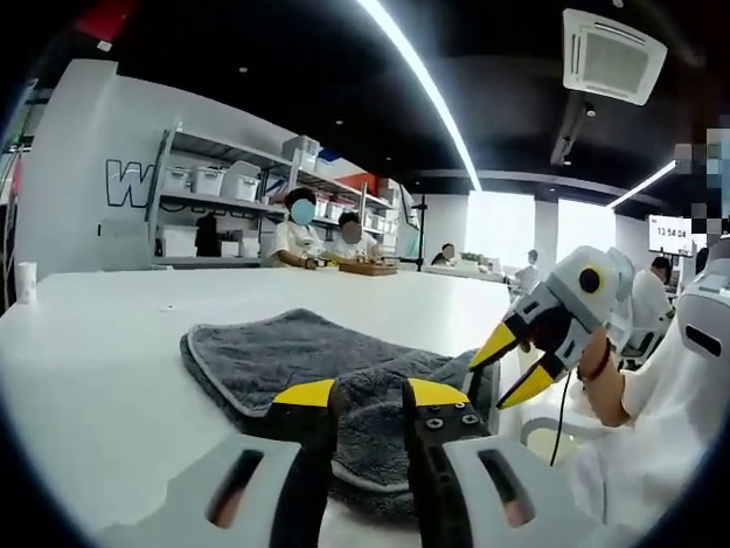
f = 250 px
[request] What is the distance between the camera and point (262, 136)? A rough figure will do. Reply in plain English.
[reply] Point (262, 136) lies at roughly 275 cm from the camera.
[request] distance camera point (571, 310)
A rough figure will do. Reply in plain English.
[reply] From the lens, point (571, 310) is about 18 cm away.
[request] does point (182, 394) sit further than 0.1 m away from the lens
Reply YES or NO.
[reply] YES.
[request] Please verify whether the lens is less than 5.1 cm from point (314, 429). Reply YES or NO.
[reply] NO.
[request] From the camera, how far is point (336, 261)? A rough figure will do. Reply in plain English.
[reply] From the viewpoint of this photo, point (336, 261) is 161 cm away.
